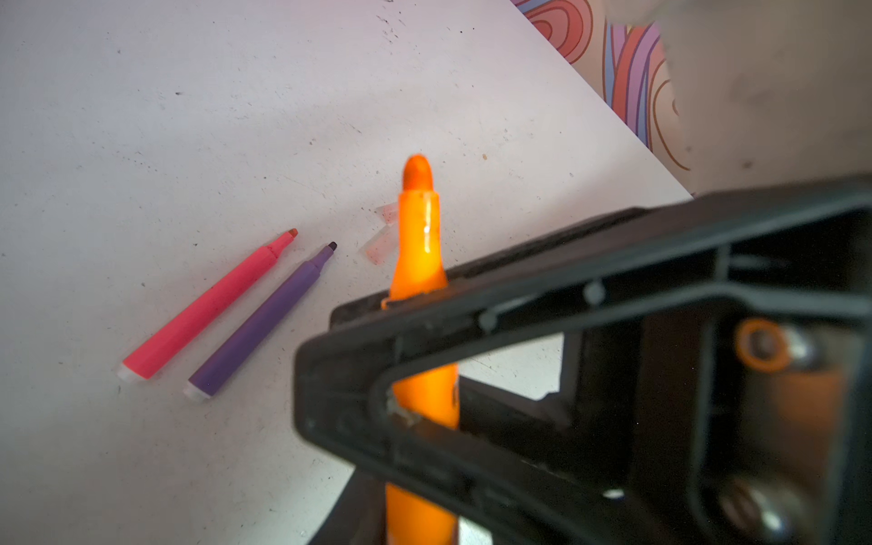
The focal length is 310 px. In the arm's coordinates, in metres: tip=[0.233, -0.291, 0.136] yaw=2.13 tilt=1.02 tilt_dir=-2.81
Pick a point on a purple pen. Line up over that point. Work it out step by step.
Purple pen: at (213, 373)
Spot straight below the gripper: (369, 449)
Error right in the picture ≈ -0.095 m
Error up in the picture ≈ 0.036 m
Picture right, in the arm's axes = (cos(yaw), sin(yaw)) = (cos(2.13), sin(2.13)) = (-0.531, 0.848)
Picture up, in the arm's axes = (-sin(yaw), cos(yaw)) = (-0.848, -0.531)
Move = error right × picture right + error up × picture up = -0.095 × (-0.531, 0.848) + 0.036 × (-0.848, -0.531) = (0.020, -0.100) m
New position = tip + move = (0.233, -0.291) + (0.020, -0.100) = (0.253, -0.391) m
Distance to move = √(0.020² + (-0.100)²) = 0.102 m
Lined up before moving (within 0.02 m)? 0.102 ≥ 0.02, so no
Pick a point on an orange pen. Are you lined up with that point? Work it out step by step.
Orange pen: at (419, 267)
Spot straight below the gripper: (369, 449)
Error right in the picture ≈ -0.022 m (as if seen from straight overhead; perspective puts the point's pixel right of the landing spot)
Error up in the picture ≈ 0.027 m
Picture right, in the arm's axes = (cos(yaw), sin(yaw)) = (cos(2.13), sin(2.13)) = (-0.531, 0.848)
Picture up, in the arm's axes = (-sin(yaw), cos(yaw)) = (-0.848, -0.531)
Move = error right × picture right + error up × picture up = -0.022 × (-0.531, 0.848) + 0.027 × (-0.848, -0.531) = (-0.011, -0.033) m
New position = tip + move = (0.233, -0.291) + (-0.011, -0.033) = (0.222, -0.324) m
Distance to move = √((-0.011)² + (-0.033)²) = 0.035 m
Lined up (within 0.02 m)? 0.035 ≥ 0.02, so no
